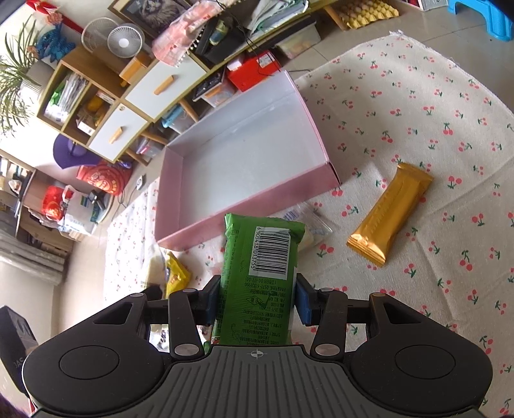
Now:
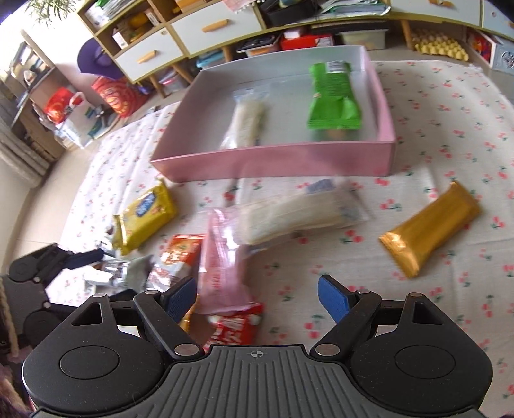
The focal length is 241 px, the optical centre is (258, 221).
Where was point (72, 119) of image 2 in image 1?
[70, 212]
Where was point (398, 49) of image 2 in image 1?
[334, 35]
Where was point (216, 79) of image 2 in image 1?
[181, 149]
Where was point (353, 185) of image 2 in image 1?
[314, 205]
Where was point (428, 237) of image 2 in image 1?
[386, 226]
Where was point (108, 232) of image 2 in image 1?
hidden
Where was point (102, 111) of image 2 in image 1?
[95, 196]
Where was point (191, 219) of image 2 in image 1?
[203, 277]
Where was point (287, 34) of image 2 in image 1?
[230, 67]
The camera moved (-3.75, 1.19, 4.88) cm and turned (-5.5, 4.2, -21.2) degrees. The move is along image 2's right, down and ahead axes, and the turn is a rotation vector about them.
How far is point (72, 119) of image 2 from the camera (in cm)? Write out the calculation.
Same point in image 1: (70, 212)
Lens distortion: too large to triangulate
Estimated depth: about 117.7 cm
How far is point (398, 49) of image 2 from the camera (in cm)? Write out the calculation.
Same point in image 1: (334, 35)
Lens distortion: too large to triangulate
Estimated depth: about 71.9 cm
